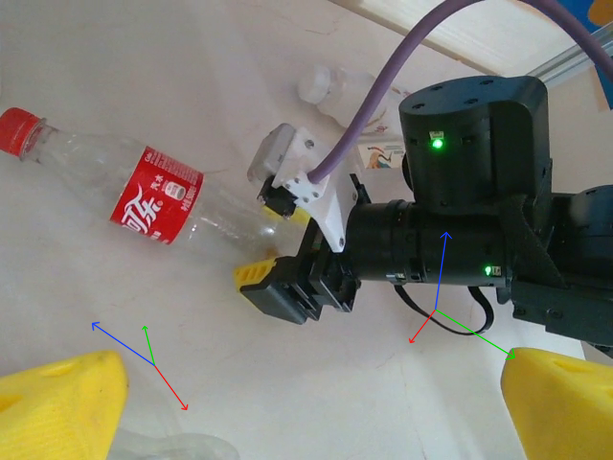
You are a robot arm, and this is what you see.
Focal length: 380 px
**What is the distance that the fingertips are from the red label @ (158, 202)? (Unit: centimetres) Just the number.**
20.1

